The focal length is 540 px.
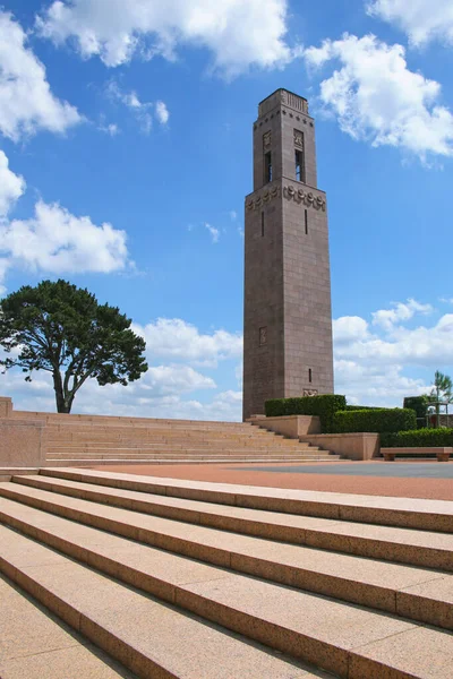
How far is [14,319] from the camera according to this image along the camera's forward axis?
32.9 metres

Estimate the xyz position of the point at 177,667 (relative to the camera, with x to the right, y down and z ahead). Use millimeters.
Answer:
(-240, 1599, 2641)

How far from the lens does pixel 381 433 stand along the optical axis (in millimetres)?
19859

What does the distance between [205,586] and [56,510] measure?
14.0ft

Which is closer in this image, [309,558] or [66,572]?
[309,558]

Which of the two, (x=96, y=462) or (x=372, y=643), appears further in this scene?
(x=96, y=462)

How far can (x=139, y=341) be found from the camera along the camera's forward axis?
35938 mm

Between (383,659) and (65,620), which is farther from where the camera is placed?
(65,620)

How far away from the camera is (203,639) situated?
302 centimetres

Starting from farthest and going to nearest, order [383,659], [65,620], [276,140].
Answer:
[276,140] → [65,620] → [383,659]

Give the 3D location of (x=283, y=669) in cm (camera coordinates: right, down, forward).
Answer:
(28, 160, 262)

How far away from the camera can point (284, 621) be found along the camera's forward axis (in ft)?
9.54

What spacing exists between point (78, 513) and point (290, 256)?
24.7 metres

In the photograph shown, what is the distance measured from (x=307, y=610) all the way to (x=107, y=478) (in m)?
6.12

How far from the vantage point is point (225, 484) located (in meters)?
7.50

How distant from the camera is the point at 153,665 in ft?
8.95

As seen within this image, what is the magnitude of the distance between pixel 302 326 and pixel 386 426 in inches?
410

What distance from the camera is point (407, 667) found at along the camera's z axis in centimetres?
232

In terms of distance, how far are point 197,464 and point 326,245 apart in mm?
20772

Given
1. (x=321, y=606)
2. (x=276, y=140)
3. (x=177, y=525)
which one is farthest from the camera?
(x=276, y=140)

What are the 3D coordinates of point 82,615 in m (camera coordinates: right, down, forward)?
(-0.93, 1.78, 3.50)

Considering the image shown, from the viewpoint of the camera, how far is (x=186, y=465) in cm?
1337

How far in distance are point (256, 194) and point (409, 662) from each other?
31624mm
